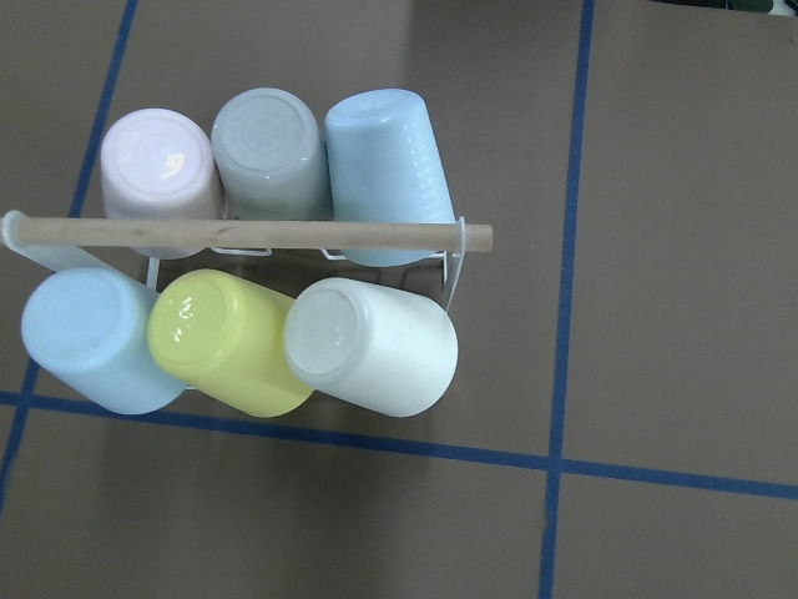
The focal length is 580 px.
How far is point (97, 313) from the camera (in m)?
0.28
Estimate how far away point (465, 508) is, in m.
0.42
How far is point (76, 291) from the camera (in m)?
0.29
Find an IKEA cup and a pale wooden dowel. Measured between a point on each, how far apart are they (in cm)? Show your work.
IKEA cup: pixel (84, 318), depth ≈ 28.3 cm
Pale wooden dowel: pixel (31, 231), depth ≈ 27.9 cm
Gap across the image ≈ 4.9 cm
Depth gap = 28.3 − 27.9 = 0.4 cm
Distance = √(gap across the image² + depth gap²) = √(4.9² + 0.4²) = 4.9 cm
